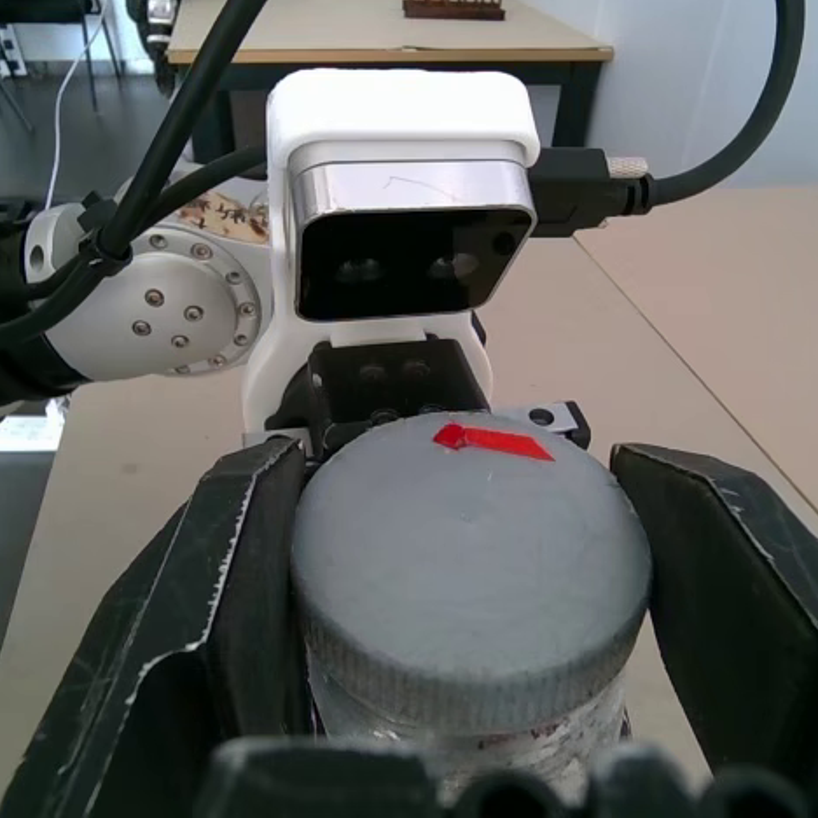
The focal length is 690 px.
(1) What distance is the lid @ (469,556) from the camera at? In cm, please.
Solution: 8.4 centimeters or so.
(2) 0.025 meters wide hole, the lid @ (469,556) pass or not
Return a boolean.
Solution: false
